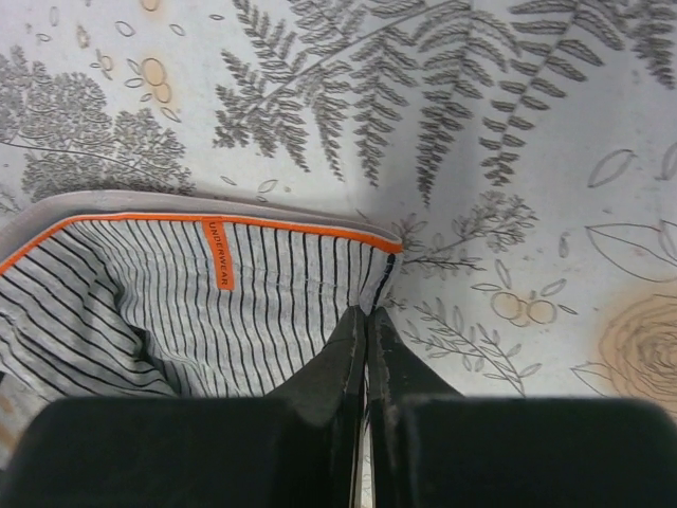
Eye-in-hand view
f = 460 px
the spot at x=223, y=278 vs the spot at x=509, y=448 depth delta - 6.2 inches
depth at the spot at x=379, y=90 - 5.2 inches
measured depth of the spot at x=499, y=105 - 4.7 inches
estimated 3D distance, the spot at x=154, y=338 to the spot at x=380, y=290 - 4.8 inches
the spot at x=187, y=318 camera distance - 8.1 inches
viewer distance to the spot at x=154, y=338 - 8.7 inches
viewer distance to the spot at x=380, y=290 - 6.2 inches
